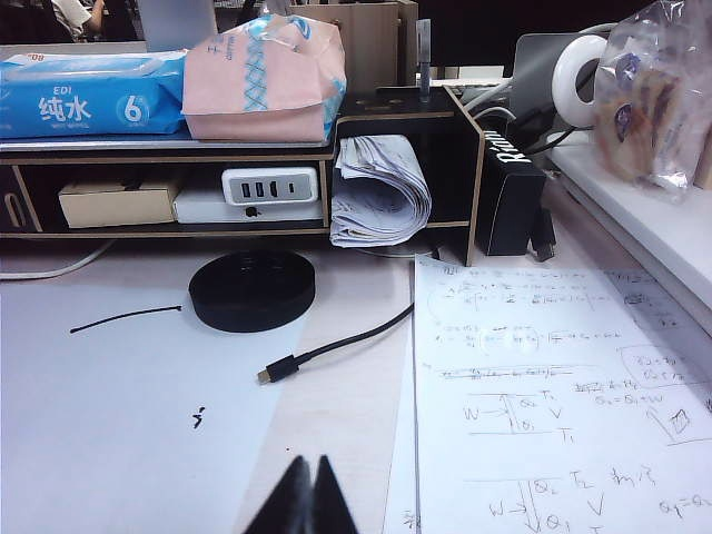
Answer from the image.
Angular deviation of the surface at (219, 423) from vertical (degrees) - 89°
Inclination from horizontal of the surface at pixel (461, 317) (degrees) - 0°
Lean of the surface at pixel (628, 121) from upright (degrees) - 1°
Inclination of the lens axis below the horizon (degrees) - 31°
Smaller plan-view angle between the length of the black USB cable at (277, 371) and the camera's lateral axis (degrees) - 33°
